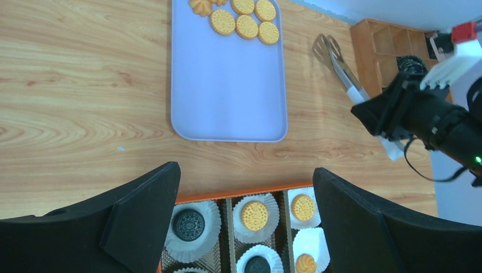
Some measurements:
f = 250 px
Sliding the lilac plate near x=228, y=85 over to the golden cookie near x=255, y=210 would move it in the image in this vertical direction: down.
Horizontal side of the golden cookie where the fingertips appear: left
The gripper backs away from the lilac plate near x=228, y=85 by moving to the right.
